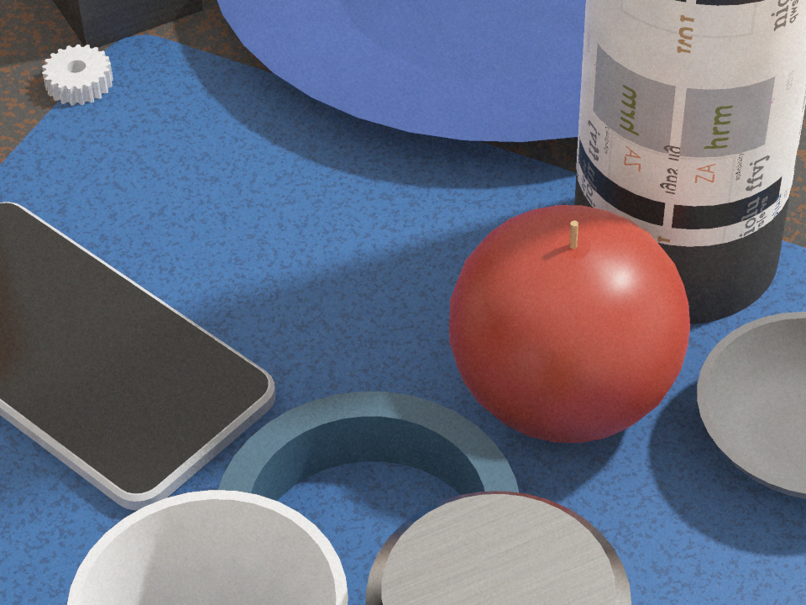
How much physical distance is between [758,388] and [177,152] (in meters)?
0.25

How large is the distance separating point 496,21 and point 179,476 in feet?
0.86

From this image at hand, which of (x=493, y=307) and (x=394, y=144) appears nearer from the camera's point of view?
(x=493, y=307)

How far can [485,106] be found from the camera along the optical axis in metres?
0.78

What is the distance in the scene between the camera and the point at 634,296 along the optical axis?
63.8cm

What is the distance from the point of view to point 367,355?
0.71 metres

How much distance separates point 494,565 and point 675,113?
0.20m

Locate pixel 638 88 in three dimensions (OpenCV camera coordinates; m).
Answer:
(0.076, -0.069, 0.647)

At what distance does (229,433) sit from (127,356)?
50 millimetres

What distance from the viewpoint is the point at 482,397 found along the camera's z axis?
2.163 feet

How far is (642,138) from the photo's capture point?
0.66m

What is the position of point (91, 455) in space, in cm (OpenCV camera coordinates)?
(-10.4, 5.1, 67.4)

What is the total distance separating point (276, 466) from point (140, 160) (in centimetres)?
17.6

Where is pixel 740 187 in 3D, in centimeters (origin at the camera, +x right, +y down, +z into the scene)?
(11.3, -3.8, 67.3)

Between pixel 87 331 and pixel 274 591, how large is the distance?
0.19m

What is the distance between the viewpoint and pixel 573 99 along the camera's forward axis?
2.573ft

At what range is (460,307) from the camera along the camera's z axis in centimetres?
65.6

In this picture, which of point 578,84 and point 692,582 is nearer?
point 692,582

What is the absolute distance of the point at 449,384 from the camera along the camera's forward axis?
703 mm

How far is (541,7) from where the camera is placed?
2.737 feet
